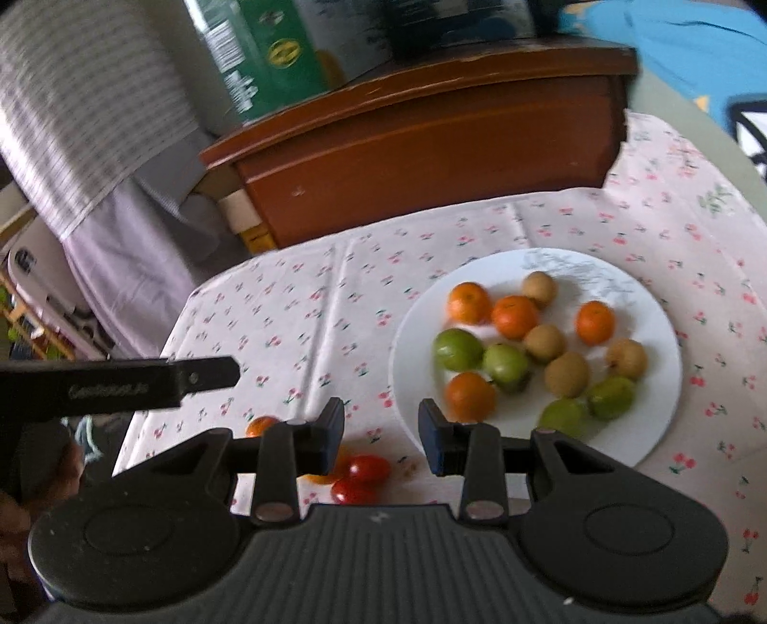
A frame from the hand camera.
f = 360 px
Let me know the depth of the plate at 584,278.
About 0.244 m.

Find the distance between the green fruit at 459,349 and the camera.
Roughly 0.219 m.

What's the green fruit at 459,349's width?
Around 0.032 m, I'd say.

